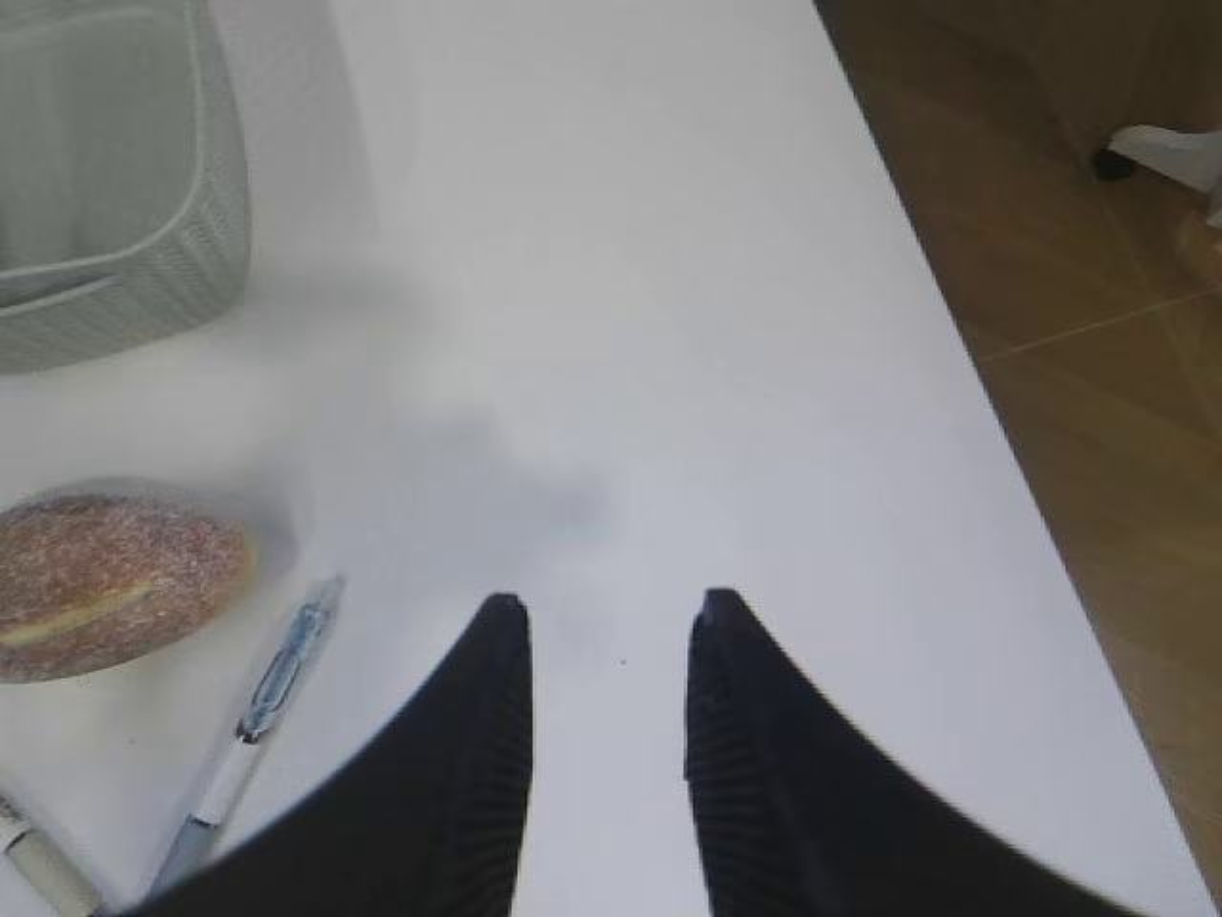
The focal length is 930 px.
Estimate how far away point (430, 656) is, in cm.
37.6
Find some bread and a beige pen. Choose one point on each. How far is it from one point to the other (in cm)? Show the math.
Bread: at (107, 577), depth ~ 32.4 cm
Beige pen: at (41, 860), depth ~ 34.0 cm
Offset in the image plane ~ 11.0 cm
Depth offset = 34.0 - 32.4 = 1.6 cm
Distance = sqrt(offset in the image plane**2 + depth offset**2) = sqrt(11.0**2 + 1.6**2) = 11.1 cm
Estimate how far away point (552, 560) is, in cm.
39.0
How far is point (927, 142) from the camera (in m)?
1.300
